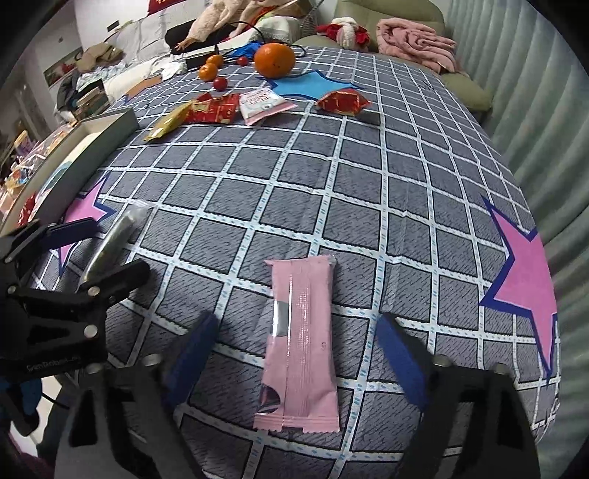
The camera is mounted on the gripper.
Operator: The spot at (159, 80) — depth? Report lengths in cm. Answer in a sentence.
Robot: Along the camera's viewing axis, the spot at (159, 80) is 34.7 centimeters out.
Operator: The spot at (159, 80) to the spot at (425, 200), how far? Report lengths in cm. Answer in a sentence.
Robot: The estimated distance from the spot at (425, 200) to the spot at (159, 80) is 59.0 centimeters.
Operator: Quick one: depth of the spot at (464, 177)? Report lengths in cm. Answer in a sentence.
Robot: The range from the camera to the spot at (464, 177) is 17.9 centimeters.
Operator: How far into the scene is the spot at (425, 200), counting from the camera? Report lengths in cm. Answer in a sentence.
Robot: The spot at (425, 200) lies at roughly 16.0 centimeters from the camera.
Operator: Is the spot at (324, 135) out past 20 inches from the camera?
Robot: nope
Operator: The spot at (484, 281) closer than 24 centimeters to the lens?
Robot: yep
